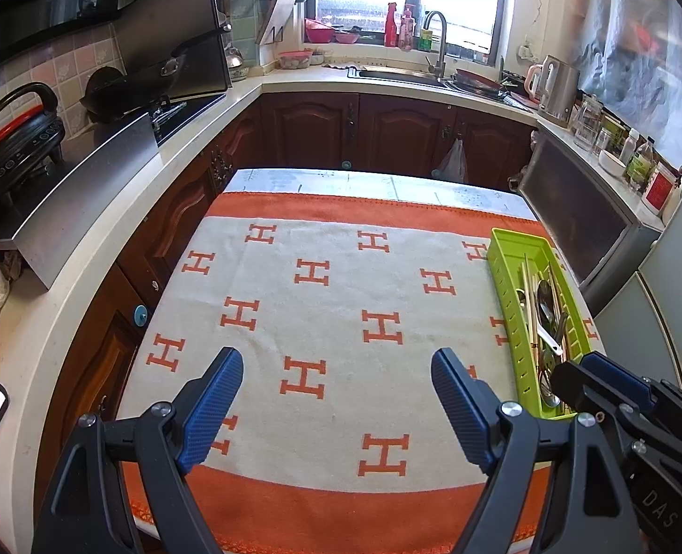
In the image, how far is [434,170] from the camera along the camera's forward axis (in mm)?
1064

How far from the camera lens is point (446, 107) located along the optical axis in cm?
86.4

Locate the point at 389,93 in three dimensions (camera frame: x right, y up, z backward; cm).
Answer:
(17.1, 63.3, -84.4)

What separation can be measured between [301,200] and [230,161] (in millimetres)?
376

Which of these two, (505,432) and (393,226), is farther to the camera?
(393,226)

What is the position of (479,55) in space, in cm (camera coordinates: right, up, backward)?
(76.6, 120.6, -109.5)

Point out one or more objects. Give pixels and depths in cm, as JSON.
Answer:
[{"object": "sink", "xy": [402, 73], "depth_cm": 108.9}, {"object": "small table", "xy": [369, 181], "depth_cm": 55.7}]

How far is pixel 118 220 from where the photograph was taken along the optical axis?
1.012ft

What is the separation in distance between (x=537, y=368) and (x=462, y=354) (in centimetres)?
11.0

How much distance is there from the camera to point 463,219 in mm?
486

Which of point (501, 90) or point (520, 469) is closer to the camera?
point (520, 469)

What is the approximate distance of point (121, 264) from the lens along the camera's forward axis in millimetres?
344

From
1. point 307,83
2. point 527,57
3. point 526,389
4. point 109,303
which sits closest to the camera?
point 526,389

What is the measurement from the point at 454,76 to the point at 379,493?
4.917ft

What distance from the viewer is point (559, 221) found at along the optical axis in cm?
78.4

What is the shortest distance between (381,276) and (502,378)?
0.211 metres

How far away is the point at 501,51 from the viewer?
1.047 metres

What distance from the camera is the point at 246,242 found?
16.68 inches
